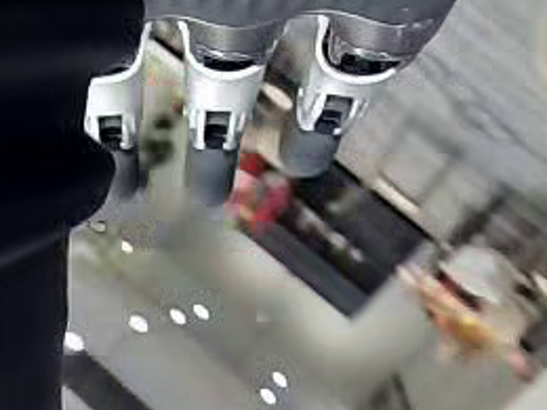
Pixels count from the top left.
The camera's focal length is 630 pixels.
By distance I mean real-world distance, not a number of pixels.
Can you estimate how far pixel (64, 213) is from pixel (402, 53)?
8.3 cm

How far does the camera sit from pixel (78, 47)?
6.1 cm

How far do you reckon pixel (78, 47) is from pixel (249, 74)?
9.3 cm

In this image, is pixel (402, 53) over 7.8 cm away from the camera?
yes

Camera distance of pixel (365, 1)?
10.4 cm

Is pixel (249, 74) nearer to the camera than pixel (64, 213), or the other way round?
pixel (64, 213)

